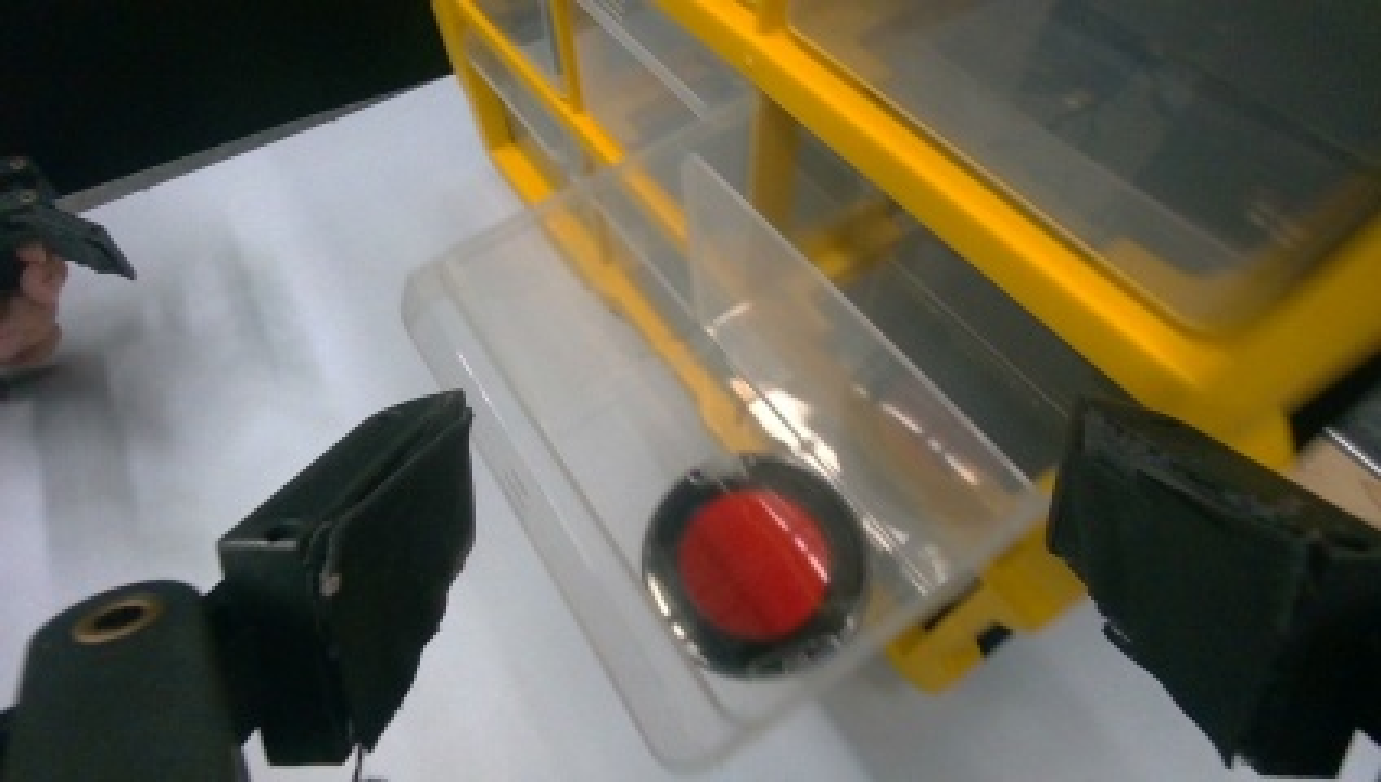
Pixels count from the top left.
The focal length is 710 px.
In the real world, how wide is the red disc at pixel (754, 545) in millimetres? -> 40 millimeters
